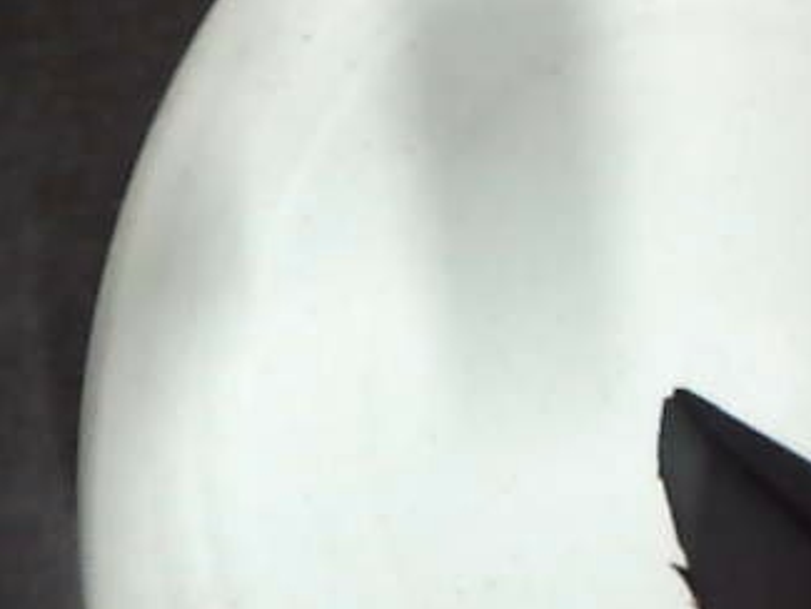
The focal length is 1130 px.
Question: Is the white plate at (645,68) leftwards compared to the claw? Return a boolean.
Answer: False

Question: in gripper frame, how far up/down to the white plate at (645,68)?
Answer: Up: 2.3 centimeters.

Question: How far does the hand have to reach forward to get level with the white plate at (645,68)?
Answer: Roughly 6.3 centimeters.

